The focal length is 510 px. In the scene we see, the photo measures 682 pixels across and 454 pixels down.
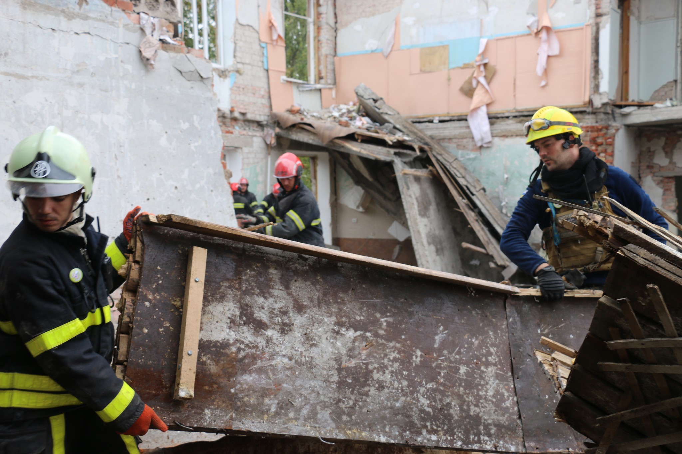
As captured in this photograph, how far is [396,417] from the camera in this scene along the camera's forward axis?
7.98ft

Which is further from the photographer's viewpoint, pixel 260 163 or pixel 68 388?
pixel 260 163

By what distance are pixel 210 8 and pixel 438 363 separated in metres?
8.49

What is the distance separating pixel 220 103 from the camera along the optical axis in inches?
359

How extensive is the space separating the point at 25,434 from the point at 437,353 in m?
1.82

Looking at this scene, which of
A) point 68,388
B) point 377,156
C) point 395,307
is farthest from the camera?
point 377,156

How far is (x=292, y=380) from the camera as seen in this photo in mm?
2311

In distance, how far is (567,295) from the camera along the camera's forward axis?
295 centimetres

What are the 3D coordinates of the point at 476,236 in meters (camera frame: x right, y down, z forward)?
(2.36, 0.17, 8.88)

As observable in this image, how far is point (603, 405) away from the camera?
6.02 feet

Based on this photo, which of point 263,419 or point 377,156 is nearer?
point 263,419

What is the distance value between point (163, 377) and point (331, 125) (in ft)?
24.8

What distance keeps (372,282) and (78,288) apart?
4.38 ft

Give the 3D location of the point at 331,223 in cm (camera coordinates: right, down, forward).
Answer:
(-21, -7, 1120)

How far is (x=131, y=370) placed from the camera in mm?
2053

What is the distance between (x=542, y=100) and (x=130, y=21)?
289 inches

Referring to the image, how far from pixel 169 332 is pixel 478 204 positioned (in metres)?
7.18

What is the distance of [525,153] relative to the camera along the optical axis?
9406 mm

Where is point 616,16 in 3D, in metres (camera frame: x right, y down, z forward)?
(4.89, -3.74, 9.03)

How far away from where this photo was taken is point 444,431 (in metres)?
2.48

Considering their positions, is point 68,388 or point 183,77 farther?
point 183,77

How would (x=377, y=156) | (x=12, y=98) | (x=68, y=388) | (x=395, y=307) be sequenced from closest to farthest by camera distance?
(x=68, y=388), (x=395, y=307), (x=12, y=98), (x=377, y=156)

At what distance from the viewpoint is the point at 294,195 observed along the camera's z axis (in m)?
5.34
